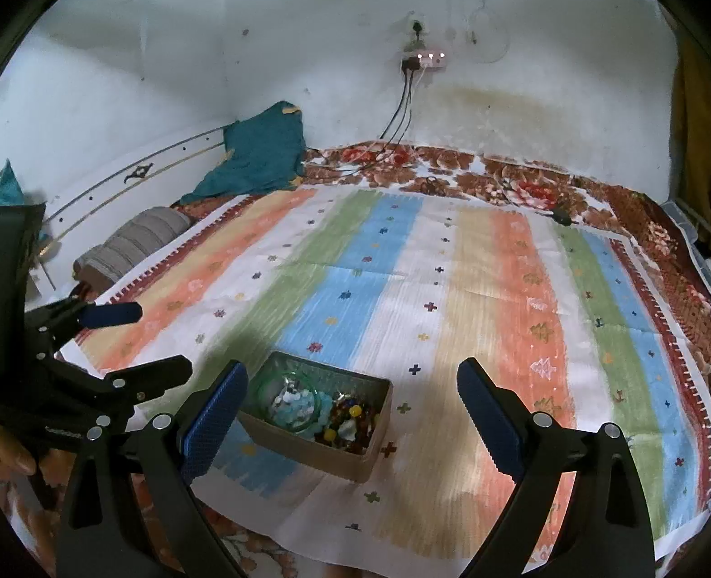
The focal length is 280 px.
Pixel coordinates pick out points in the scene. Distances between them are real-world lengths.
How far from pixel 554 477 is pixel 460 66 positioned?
112.3cm

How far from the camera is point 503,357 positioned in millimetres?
341

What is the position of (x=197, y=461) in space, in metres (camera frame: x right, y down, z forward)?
(-0.049, 0.053, 0.064)

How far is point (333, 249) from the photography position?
0.581 meters

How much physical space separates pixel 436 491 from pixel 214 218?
879 millimetres

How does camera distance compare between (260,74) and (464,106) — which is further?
(260,74)

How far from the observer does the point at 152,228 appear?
25.75 inches

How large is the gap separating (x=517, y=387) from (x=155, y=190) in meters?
1.278

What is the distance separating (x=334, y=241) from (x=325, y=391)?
367 millimetres

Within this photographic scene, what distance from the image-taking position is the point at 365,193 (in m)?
0.798

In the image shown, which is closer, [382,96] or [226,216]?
[226,216]

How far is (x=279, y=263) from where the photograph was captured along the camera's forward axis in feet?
1.798

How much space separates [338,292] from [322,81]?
3.241 ft

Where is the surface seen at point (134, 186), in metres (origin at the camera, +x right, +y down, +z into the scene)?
(-0.854, -0.395, 0.772)

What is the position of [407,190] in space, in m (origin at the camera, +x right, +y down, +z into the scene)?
(0.161, -0.308, 0.822)

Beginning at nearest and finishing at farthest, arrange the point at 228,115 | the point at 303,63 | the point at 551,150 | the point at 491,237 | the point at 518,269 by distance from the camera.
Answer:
1. the point at 518,269
2. the point at 491,237
3. the point at 551,150
4. the point at 303,63
5. the point at 228,115

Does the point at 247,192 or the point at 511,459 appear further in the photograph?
the point at 247,192

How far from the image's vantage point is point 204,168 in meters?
1.068

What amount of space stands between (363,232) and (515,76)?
0.830 meters

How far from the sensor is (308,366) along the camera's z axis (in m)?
0.296

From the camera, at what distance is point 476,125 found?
0.839 metres

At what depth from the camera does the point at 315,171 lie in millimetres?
977

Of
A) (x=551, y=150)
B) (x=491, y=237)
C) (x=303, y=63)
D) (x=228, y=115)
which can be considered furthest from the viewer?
(x=228, y=115)
